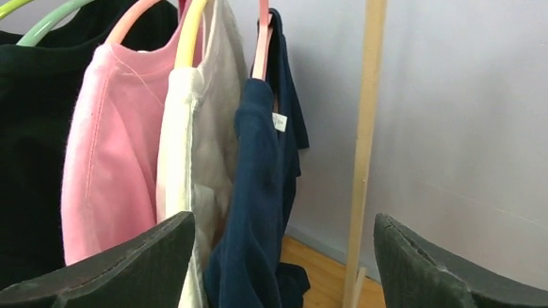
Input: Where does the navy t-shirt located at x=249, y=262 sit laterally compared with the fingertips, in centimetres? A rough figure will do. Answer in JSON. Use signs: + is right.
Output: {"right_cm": -2}
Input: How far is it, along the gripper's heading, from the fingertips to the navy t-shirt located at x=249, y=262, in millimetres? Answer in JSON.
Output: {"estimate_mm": 6}
